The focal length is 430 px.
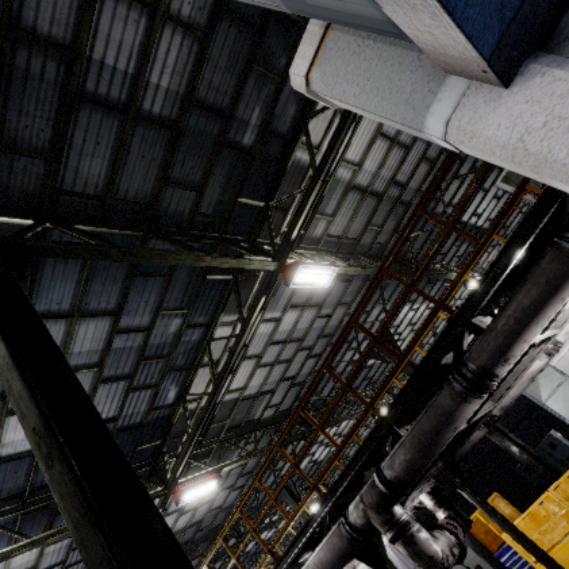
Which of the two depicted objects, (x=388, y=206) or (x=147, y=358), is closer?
(x=147, y=358)

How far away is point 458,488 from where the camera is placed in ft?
32.7

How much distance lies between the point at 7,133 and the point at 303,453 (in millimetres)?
7048

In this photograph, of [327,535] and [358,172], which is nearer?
[327,535]

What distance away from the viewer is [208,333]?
36.1 feet

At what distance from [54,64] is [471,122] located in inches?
212

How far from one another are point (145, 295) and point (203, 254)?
6.09ft

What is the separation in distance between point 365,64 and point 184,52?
184 inches

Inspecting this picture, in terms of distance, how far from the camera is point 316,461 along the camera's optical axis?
24831 mm

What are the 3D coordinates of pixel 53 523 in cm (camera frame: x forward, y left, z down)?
(1078, 637, 660)

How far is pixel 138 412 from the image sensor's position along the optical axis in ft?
35.8

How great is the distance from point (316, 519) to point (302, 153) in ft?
24.7

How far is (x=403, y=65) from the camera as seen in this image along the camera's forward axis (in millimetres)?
3086

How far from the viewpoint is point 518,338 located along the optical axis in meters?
5.47

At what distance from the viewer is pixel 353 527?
6.66 metres

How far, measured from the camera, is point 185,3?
6.49 metres

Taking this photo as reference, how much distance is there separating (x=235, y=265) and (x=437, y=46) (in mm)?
6441

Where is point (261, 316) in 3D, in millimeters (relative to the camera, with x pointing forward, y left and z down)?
(12436, 735, 969)

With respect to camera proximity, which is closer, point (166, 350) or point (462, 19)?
point (462, 19)

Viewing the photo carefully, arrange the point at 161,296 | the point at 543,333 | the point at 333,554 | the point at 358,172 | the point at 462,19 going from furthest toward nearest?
1. the point at 358,172
2. the point at 161,296
3. the point at 543,333
4. the point at 333,554
5. the point at 462,19

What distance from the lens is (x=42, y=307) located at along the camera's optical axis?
7294 millimetres

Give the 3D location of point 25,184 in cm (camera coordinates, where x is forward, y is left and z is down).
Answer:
(607, 386, -148)

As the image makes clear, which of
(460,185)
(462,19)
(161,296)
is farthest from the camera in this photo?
(460,185)
